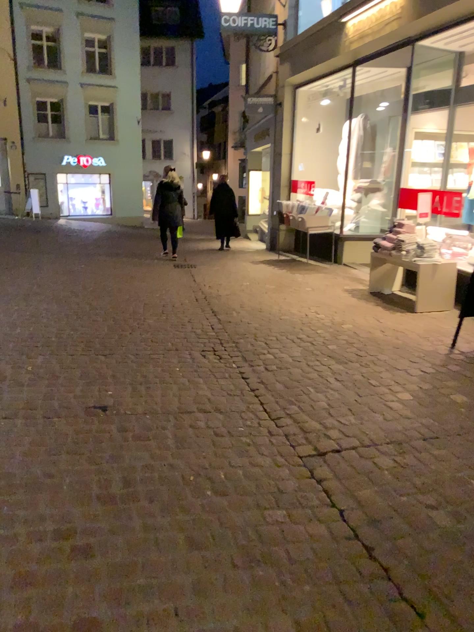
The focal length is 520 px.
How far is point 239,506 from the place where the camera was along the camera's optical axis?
2166 mm

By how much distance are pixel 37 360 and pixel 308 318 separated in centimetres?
246

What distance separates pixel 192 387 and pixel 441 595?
197 centimetres

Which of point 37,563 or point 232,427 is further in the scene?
point 232,427

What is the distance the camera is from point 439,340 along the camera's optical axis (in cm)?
429

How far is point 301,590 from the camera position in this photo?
1.74 m

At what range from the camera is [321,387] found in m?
3.43

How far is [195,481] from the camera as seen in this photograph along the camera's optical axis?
2.32 metres

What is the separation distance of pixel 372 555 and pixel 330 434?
3.03ft

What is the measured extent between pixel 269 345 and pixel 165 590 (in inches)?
105

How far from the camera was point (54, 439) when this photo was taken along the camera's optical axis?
8.54ft

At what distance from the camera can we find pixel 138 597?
1.66m

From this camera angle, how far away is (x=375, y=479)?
2.40 metres

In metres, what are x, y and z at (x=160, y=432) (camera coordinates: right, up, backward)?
(-0.40, -0.65, -2.76)

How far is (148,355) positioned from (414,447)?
2.04m

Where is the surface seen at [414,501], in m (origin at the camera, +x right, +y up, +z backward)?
(0.77, -0.82, -2.24)

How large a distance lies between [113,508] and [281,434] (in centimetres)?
104

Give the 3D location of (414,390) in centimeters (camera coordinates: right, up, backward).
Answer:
(115, -52, -336)

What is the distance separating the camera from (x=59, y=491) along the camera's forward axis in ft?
7.13
